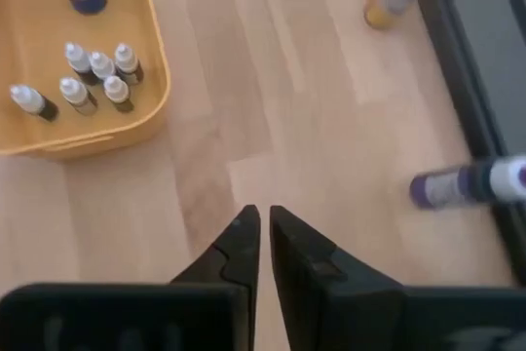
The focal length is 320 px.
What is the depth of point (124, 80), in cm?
27.7
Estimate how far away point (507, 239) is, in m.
0.292
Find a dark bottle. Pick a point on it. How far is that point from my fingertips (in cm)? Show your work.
Where the fingertips would meet: pixel (259, 229), depth: about 10.9 cm
Dark bottle: pixel (474, 182), depth: about 23.1 cm
Forward = object depth - fingertip depth = 23.1 - 10.9 = 12.2 cm
Right of the fingertips: about 17.1 cm
Down from the fingertips: about -1.3 cm
Distance = sqrt(forward^2 + right^2 + down^2) = sqrt(12.2^2 + 17.1^2 + (-1.3)^2) = 21.0 cm
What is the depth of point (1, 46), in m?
0.269
